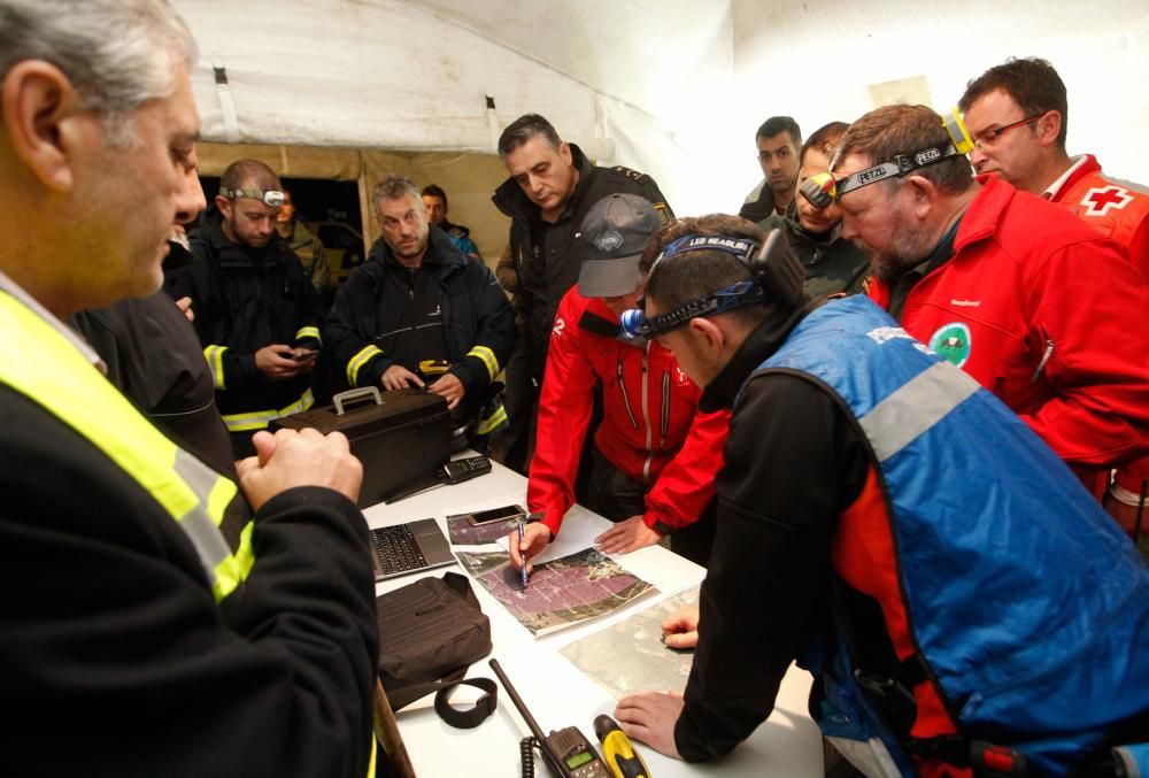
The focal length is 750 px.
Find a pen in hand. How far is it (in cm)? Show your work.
Position in the image: (521, 546)
Opposite edges: (521, 522), (524, 587)
Size in pixels = √((524 − 521)² + (587 − 522)²) = 65 px
Physical size ≈ 12.4 cm
Distance = focal length × physical size ÷ size in pixels = 750 × 12.4 ÷ 65 = 143.1 cm
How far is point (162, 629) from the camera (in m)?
0.569
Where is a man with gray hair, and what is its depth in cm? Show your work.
Position in the image: (546, 248)
Opposite edges: (511, 465), (563, 141)
Size in pixels = √((563 − 511)² + (465 − 141)²) = 328 px
Physical size ≈ 99.1 cm
Distance = focal length × physical size ÷ size in pixels = 750 × 99.1 ÷ 328 = 226.6 cm
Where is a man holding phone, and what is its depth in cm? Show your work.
Position in the image: (252, 305)
Opposite edges: (236, 162), (252, 452)
Size in pixels = √((252 − 236)² + (452 − 162)²) = 290 px
Physical size ≈ 81.4 cm
Distance = focal length × physical size ÷ size in pixels = 750 × 81.4 ÷ 290 = 210.5 cm
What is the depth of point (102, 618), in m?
0.552
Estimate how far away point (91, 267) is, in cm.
65.3
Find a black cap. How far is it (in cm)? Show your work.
Position in the image: (614, 245)
Opposite edges: (594, 297), (633, 194)
Size in pixels = √((633 − 594)² + (297 − 194)²) = 110 px
Physical size ≈ 22.6 cm
Distance = focal length × physical size ÷ size in pixels = 750 × 22.6 ÷ 110 = 154.1 cm
